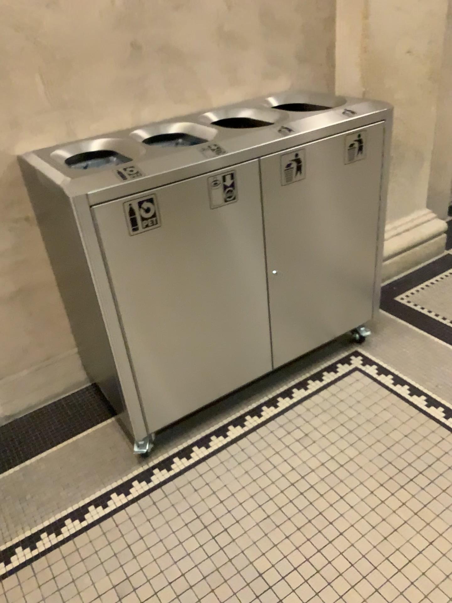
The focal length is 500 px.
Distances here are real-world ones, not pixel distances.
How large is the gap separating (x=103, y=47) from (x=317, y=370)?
148 cm

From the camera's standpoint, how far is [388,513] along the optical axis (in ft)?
5.08

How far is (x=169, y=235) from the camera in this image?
1.49m

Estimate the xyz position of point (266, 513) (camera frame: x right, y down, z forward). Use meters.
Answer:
(0.12, 0.67, 1.59)

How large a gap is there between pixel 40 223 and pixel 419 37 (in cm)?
188

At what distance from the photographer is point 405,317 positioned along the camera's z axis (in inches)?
95.0

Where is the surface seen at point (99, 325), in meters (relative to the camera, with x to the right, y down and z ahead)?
(-0.54, 0.11, 2.12)

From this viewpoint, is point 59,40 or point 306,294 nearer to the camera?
point 59,40

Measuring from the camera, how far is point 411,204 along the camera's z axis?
273cm

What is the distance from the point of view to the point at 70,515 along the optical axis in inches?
65.0

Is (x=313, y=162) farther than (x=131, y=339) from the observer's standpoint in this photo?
Yes

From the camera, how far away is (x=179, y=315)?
1628mm

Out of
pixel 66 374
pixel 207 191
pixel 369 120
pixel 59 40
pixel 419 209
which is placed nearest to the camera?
pixel 207 191

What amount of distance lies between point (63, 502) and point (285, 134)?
1.46 m

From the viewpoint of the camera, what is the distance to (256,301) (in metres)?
1.80

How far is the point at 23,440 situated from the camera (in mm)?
1968

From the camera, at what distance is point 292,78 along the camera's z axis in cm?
221

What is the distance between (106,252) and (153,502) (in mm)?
850

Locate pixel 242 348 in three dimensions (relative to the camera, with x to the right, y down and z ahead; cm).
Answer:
(6, 18, 185)

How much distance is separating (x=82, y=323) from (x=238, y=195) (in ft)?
3.05

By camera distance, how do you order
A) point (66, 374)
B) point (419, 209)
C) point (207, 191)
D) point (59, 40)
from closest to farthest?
point (207, 191), point (59, 40), point (66, 374), point (419, 209)

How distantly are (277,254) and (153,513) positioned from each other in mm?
956

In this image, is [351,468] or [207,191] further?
[351,468]
